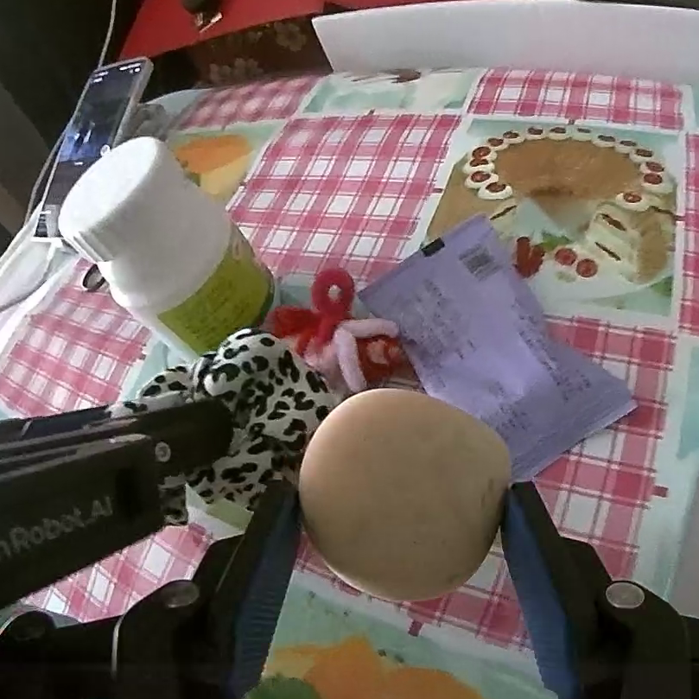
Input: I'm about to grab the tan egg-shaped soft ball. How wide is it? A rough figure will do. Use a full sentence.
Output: The tan egg-shaped soft ball is approximately 46 mm in width.
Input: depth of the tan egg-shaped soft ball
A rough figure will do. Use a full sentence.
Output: The camera sees the tan egg-shaped soft ball at a depth of 111 mm.
